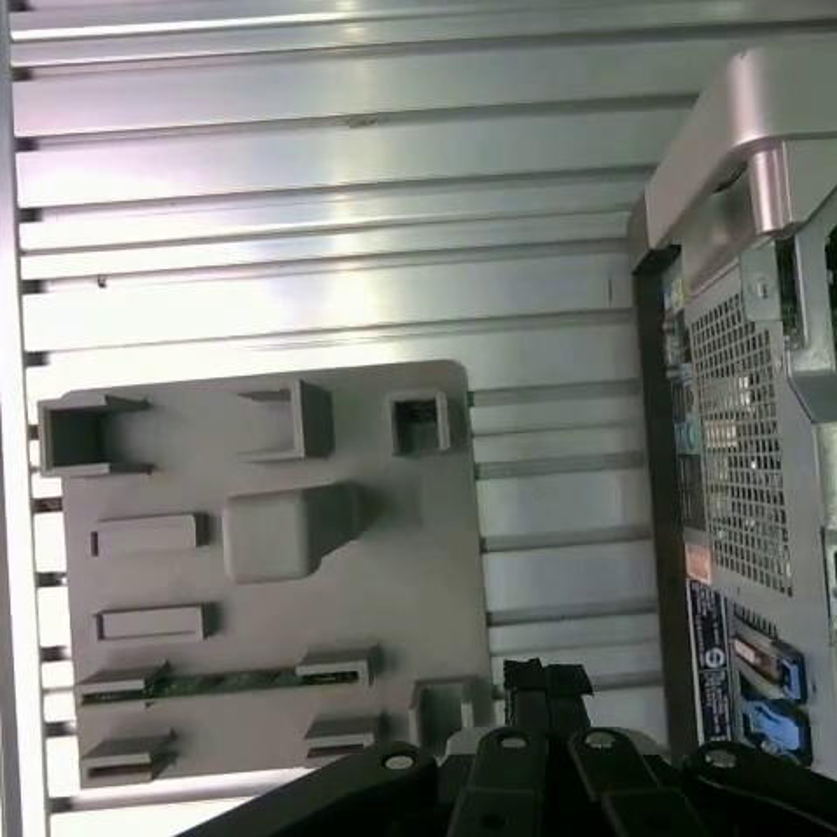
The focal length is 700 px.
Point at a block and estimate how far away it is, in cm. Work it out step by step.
Position in the image: (159, 533)
Endpoints: (92, 540), (207, 530)
Span in the image = √((207 − 92)² + (540 − 530)²) = 115 px
Actual span ≈ 5.9 cm
Depth = focal length × actual span / span in the image = 700 × 5.9 / 115 = 35.9 cm
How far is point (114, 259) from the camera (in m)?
0.376
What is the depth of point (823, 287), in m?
0.226
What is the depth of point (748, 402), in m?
0.260
